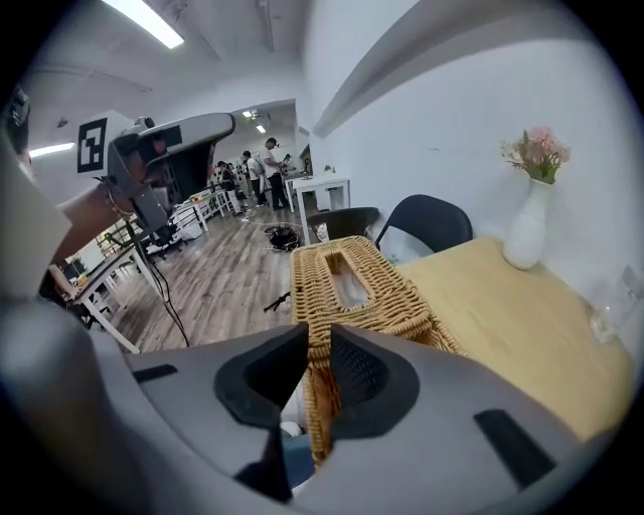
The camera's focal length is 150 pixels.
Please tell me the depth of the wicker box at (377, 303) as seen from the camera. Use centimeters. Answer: 14.6 cm
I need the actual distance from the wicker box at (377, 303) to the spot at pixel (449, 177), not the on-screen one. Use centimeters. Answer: 62.3 cm
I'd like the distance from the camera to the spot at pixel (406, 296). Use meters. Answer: 0.145 m
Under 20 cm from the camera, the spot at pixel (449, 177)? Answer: no
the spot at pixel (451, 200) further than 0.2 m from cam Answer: yes
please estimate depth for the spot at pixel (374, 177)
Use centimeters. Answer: 100.0 cm
